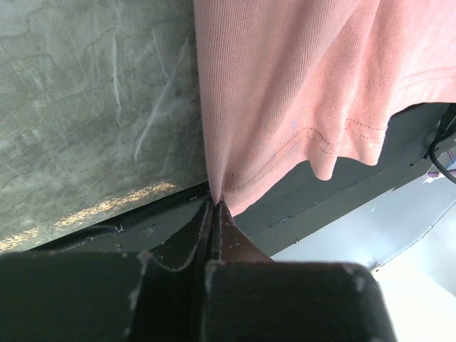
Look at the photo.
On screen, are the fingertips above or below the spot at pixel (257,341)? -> above
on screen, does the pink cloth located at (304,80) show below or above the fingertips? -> above
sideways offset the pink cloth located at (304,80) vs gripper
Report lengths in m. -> right: 0.039
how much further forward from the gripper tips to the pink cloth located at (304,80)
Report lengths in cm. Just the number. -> 2.7
